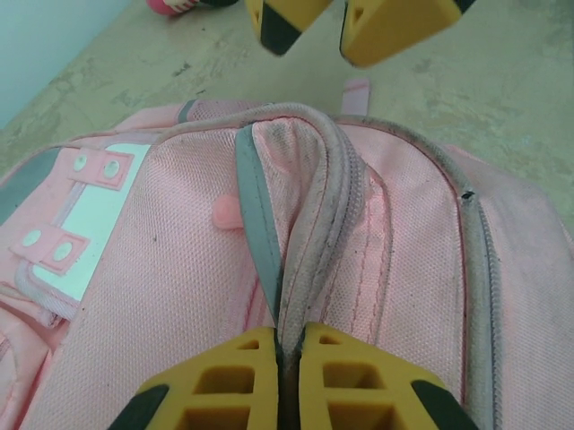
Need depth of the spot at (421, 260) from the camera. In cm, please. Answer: 11.1 cm
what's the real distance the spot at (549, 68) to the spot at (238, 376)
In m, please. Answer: 0.374 m
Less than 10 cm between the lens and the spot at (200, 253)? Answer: No
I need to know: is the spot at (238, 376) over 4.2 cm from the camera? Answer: Yes
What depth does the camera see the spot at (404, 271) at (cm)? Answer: 11.1 cm
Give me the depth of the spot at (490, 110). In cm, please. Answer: 29.7 cm
